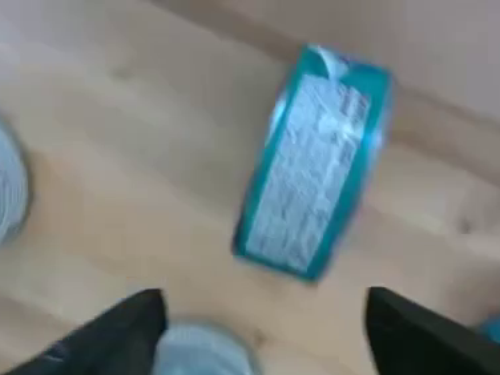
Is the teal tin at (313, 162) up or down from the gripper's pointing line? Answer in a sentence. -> In the gripper frame, pointing straight at the teal tin at (313, 162) requires the gripper to move up.
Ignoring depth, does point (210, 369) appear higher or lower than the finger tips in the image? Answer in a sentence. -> Point (210, 369) is lower in the image.
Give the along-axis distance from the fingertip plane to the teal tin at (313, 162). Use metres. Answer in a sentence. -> Along the gripper's pointing direction, the teal tin at (313, 162) lies ahead of the fingertips by 0.029 metres.
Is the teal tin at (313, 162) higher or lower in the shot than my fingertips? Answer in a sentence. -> In the shot, the teal tin at (313, 162) appears higher than the fingertips.
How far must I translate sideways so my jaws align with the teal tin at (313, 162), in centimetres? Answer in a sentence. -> The left/right gap between the gripper fingers and the teal tin at (313, 162) measures 1.3 centimetres right.
